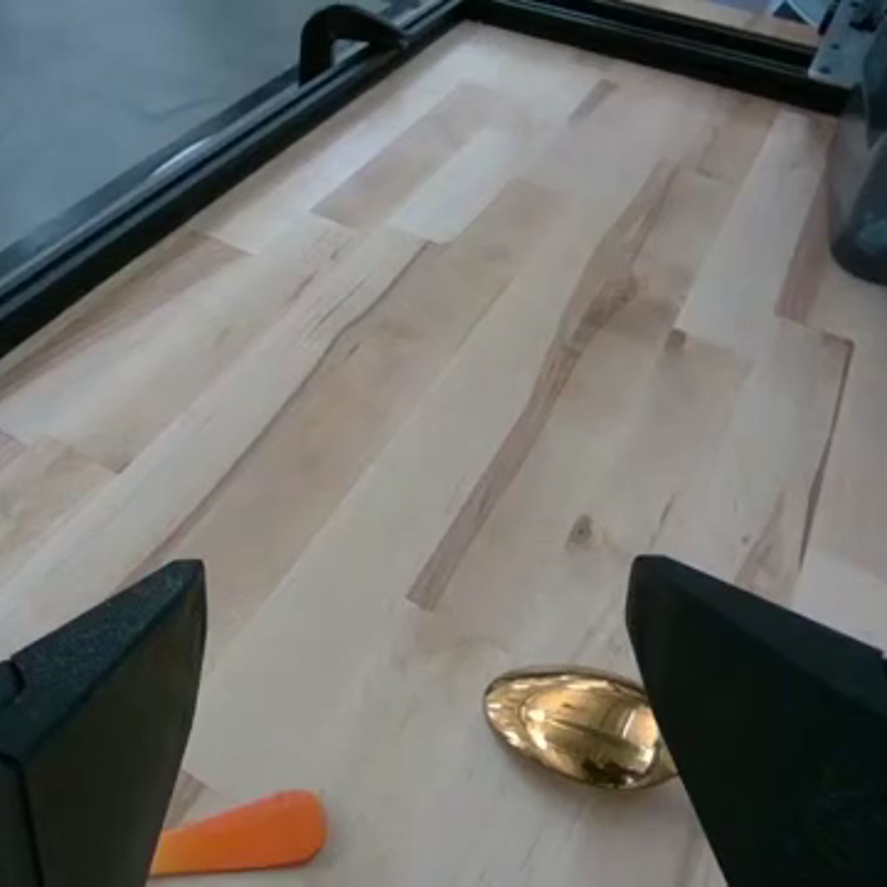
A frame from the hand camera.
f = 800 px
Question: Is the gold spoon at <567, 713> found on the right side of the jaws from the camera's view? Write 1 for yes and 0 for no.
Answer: 1

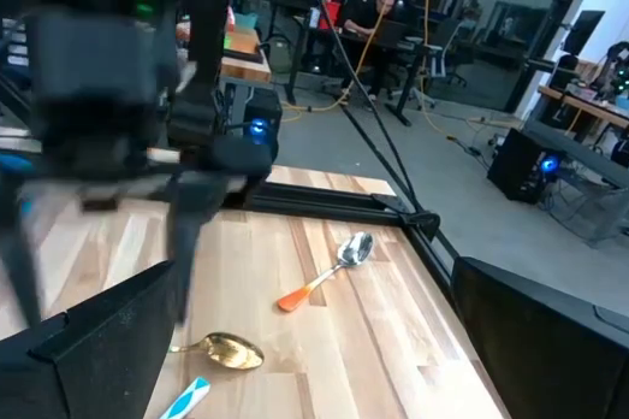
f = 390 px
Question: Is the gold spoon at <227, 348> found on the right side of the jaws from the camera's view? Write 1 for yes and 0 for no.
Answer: 0

